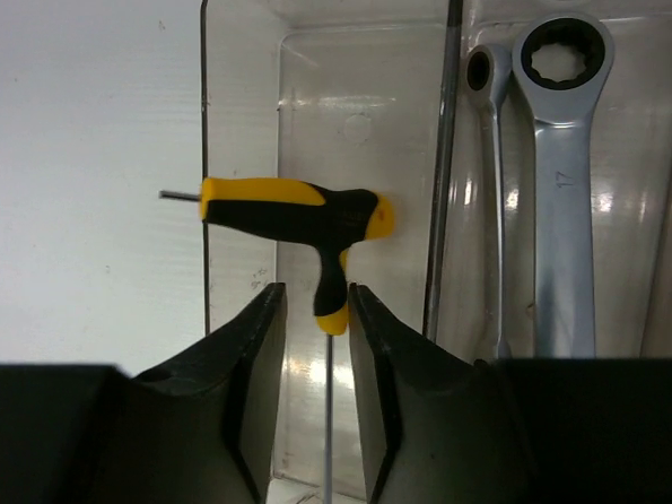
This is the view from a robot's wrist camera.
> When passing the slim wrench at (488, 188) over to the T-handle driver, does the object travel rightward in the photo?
No
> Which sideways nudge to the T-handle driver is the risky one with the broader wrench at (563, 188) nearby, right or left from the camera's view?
Right
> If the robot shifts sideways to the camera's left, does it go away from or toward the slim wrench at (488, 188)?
Away from
